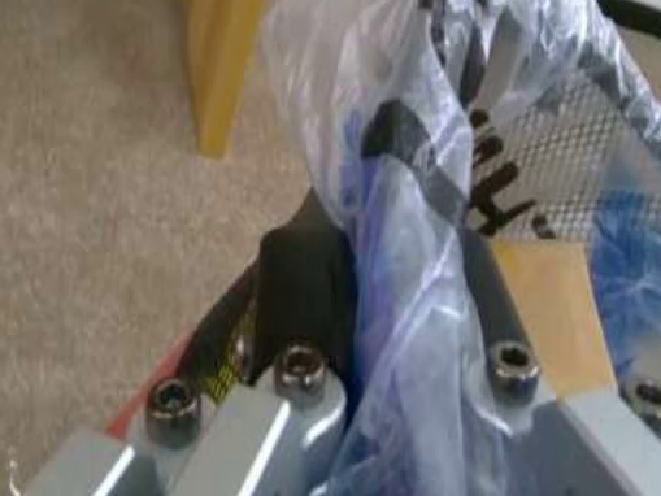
Input: I need to know if point (378, 51) is closer than 210 millimeters to the camera. True or false?
Output: true
Input: I need to know if point (429, 157) is closer than 300 millimeters to the camera. True or false?
Output: true
Input: I need to know if point (187, 281) is closer than 1000 millimeters to the camera. True or false?
Output: true
Input: I need to know if point (172, 281) is closer than 330 millimeters to the camera. True or false?
Output: false
